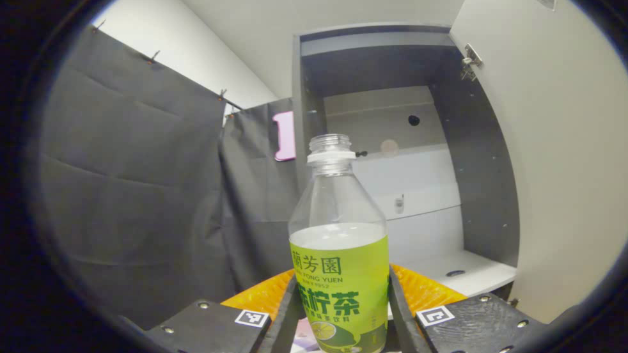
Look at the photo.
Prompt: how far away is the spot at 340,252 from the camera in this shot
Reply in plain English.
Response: The spot at 340,252 appears at a camera distance of 9.8 cm.

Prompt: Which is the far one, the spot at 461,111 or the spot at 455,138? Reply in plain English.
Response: Of the spot at 461,111 and the spot at 455,138, the more distant from the viewpoint is the spot at 455,138.

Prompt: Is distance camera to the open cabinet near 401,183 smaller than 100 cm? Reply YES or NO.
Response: YES

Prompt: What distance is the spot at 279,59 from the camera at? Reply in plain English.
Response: The camera is separated from the spot at 279,59 by 203.1 cm.

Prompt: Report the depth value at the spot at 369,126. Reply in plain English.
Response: Relative to the camera, the spot at 369,126 sits at a depth of 59.9 cm.

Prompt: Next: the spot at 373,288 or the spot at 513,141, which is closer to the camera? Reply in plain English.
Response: Of the spot at 373,288 and the spot at 513,141, nearest the camera position is the spot at 373,288.

